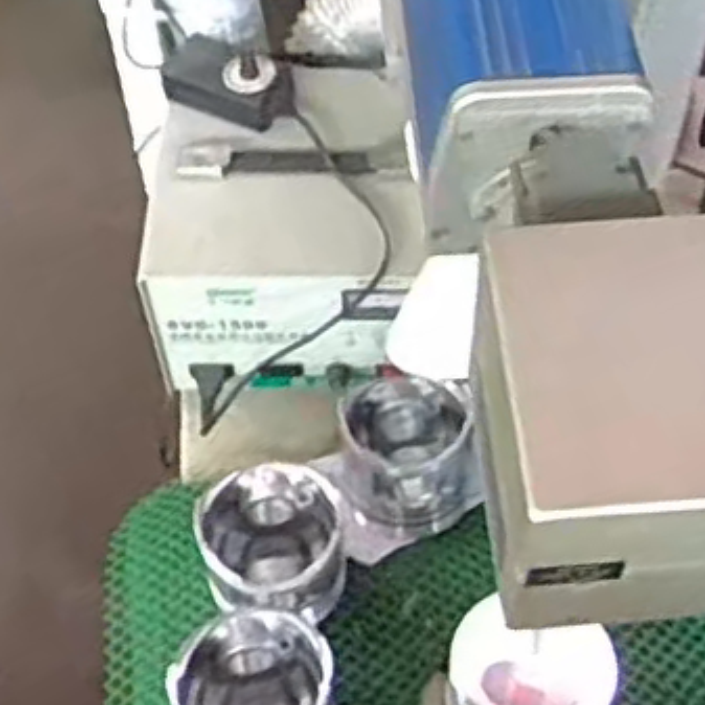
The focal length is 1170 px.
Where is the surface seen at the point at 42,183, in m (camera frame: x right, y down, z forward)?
(-0.521, -0.286, 1.999)

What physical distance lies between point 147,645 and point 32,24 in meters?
1.654

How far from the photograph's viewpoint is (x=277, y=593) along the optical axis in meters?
0.719

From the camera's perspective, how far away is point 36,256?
196.2cm

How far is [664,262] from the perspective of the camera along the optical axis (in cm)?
38.5

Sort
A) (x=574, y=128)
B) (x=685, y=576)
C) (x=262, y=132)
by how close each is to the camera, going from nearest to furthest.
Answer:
(x=685, y=576) → (x=574, y=128) → (x=262, y=132)

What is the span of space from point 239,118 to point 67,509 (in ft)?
3.345

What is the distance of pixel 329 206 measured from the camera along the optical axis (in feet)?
2.641

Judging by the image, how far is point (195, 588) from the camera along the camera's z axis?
30.98 inches

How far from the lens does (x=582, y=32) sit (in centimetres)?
47.6

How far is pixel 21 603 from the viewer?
5.301 ft

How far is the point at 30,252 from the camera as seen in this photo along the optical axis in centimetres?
196.6

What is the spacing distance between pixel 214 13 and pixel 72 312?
3.589 feet

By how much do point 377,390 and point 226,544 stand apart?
0.485 feet

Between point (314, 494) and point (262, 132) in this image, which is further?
point (262, 132)

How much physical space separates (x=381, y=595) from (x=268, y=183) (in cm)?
29.1

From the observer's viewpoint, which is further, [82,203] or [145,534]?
[82,203]

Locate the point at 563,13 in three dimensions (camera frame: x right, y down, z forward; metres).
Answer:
(0.089, -0.142, 0.486)

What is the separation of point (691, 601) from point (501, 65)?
221mm

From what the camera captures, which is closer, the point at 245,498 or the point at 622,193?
the point at 622,193

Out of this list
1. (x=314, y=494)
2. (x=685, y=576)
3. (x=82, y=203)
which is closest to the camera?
(x=685, y=576)

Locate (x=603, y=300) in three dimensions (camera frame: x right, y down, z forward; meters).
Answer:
(0.084, -0.017, 0.387)

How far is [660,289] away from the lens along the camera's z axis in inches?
15.00
